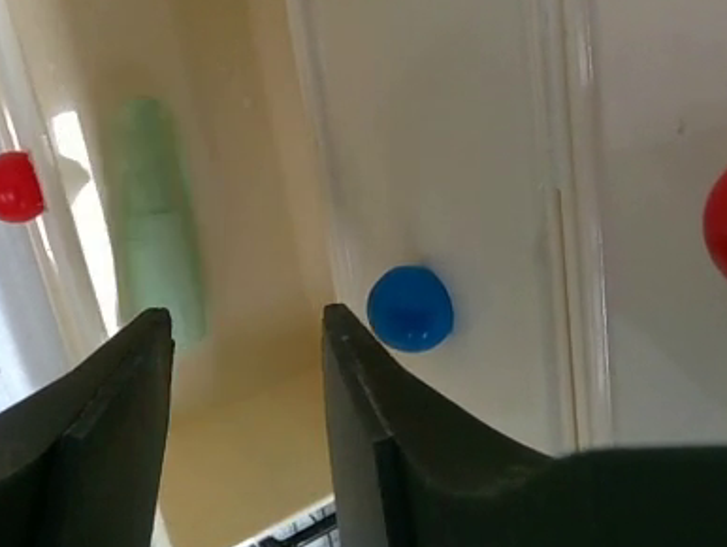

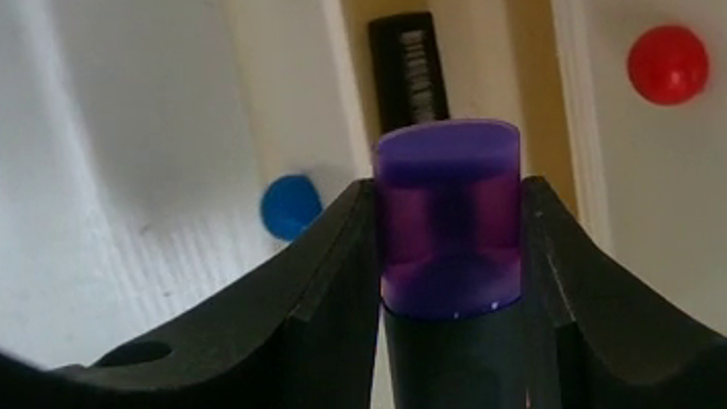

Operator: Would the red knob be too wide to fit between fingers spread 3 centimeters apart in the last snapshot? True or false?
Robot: false
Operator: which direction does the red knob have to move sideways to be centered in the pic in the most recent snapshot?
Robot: left
